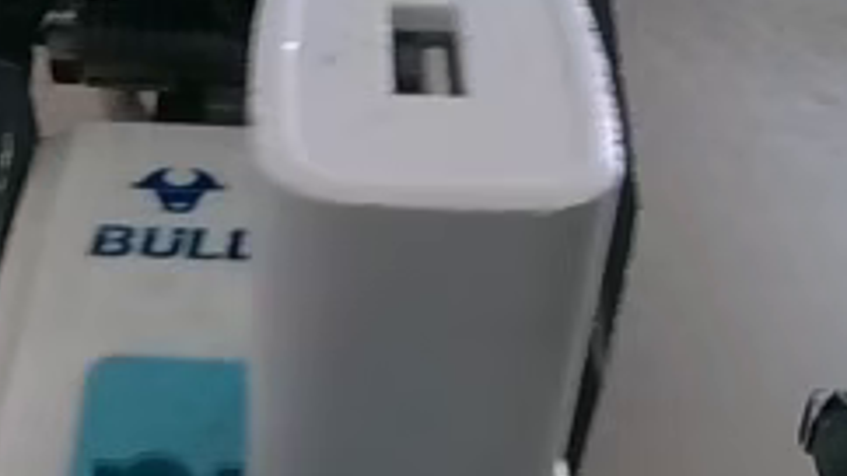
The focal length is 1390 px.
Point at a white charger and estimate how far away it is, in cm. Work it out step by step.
Location: (428, 281)
Edge pixels: (255, 303), (594, 305)
Apparent size = √((594 − 255)² + (305 − 303)²) = 339 px
True size ≈ 2.1 cm
Distance = focal length × true size ÷ apparent size = 1390 × 2.1 ÷ 339 = 8.6 cm
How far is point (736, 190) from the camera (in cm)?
22.8
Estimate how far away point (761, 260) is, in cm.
21.4
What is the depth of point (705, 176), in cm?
23.2
